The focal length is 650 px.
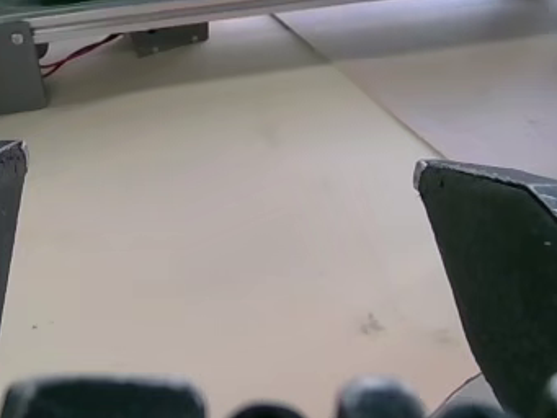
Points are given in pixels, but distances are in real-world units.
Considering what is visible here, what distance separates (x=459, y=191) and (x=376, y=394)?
0.049 meters

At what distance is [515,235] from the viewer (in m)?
0.085

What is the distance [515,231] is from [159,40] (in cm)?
39.4

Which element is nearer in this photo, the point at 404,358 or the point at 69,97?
the point at 404,358

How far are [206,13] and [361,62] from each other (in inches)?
4.47

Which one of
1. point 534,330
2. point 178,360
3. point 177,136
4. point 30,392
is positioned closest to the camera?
point 30,392

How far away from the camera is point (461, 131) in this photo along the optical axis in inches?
15.30

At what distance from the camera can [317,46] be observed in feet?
1.477

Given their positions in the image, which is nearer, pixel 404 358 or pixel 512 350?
pixel 512 350

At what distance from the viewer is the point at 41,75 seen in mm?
370

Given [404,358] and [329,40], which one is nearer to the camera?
[404,358]

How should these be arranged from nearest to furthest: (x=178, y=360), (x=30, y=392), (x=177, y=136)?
(x=30, y=392) < (x=178, y=360) < (x=177, y=136)

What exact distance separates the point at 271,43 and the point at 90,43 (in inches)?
5.11

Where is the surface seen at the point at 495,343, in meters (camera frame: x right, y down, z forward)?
(0.027, 0.017, 0.091)

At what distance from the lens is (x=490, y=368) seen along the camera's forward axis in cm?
9.2

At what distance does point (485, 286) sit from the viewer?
3.64 inches

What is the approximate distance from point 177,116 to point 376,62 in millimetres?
144

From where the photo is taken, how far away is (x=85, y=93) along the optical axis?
1.290ft

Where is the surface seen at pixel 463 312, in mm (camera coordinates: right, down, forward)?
(26, 14, 100)

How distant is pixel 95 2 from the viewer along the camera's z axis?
369mm

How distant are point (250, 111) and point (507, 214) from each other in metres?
0.315

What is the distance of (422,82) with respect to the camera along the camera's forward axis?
42.4 cm

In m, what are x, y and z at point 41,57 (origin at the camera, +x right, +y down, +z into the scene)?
(-0.148, -0.094, 0.386)
